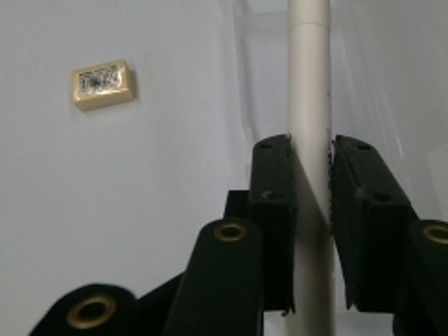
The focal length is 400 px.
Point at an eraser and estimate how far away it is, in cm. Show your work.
Pixel: (102, 84)
Edge pixels: (72, 92), (131, 79)
Span in the image = √((131 - 72)² + (92 - 79)²) = 60 px
Real span ≈ 3.4 cm
Depth = focal length · real span / span in the image = 400 · 3.4 / 60 = 22.7 cm
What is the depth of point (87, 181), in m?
0.22
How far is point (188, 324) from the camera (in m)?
0.05
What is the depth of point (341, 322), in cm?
19.1
